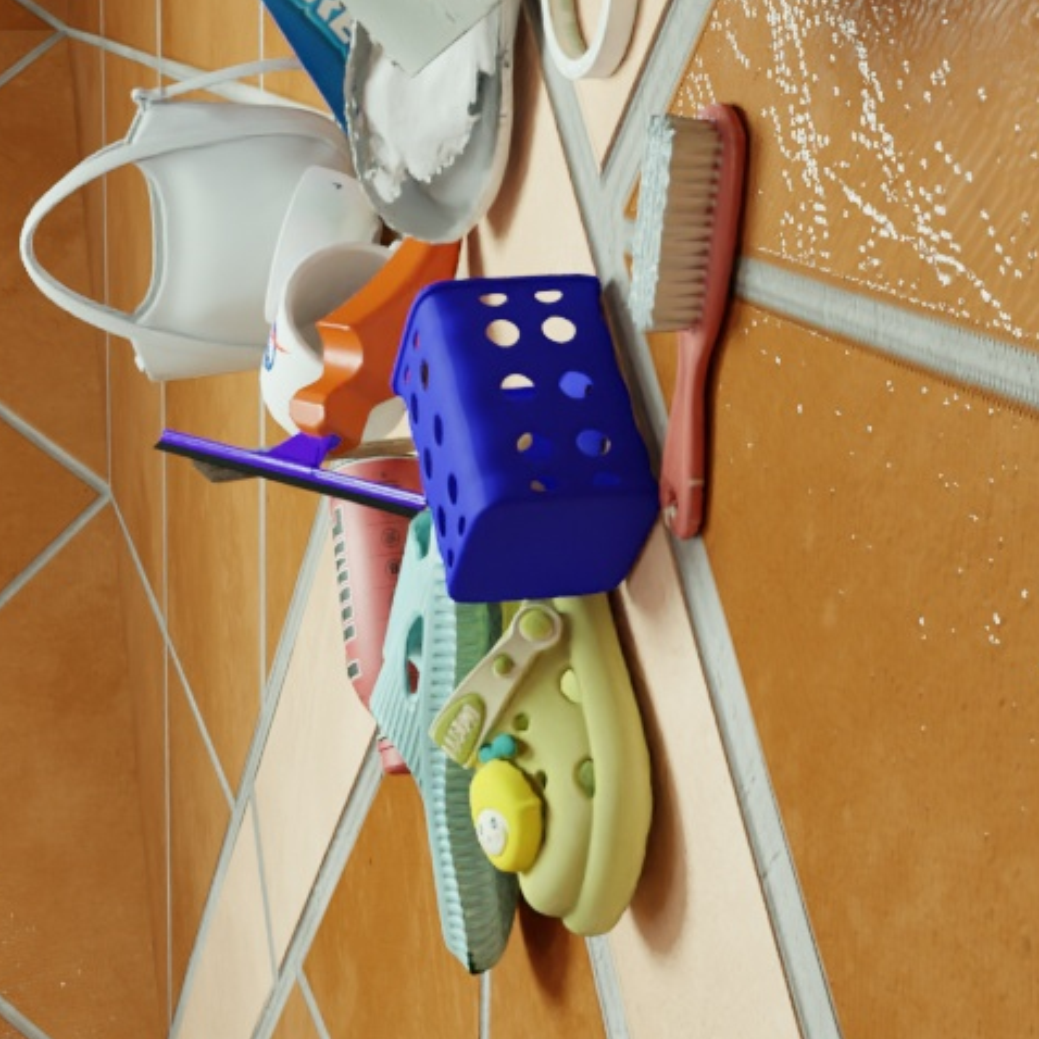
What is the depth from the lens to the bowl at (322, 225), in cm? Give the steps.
Edge pixels: (264, 308), (380, 221)
Actual size across the line of sight ≈ 9.1 cm
Apparent size = sqrt((380 - 264)^2 + (308 - 221)^2) = 145 px
Focal length ≈ 1990 px
Distance from the camera = focal length * actual size / apparent size = 1990 * 9.1 / 145 = 124.9 cm
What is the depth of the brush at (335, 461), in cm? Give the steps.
Edge pixels: (189, 468), (414, 453)
Actual size across the line of sight ≈ 12.6 cm
Apparent size = sqrt((414 - 189)^2 + (468 - 453)^2) = 225 px
Distance from the camera = focal length * actual size / apparent size = 1990 * 12.6 / 225 = 111.4 cm
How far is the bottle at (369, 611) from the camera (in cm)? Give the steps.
Edge pixels: (397, 457), (387, 773)
Actual size across the line of sight ≈ 17.9 cm
Apparent size = sqrt((397 - 387)^2 + (773 - 457)^2) = 316 px
Distance from the camera = focal length * actual size / apparent size = 1990 * 17.9 / 316 = 112.7 cm
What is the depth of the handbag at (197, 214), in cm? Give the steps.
Edge pixels: (294, 60), (89, 325)
Actual size across the line of sight ≈ 22.4 cm
Apparent size = sqrt((294 - 89)^2 + (325 - 60)^2) = 335 px
Distance from the camera = focal length * actual size / apparent size = 1990 * 22.4 / 335 = 133.1 cm
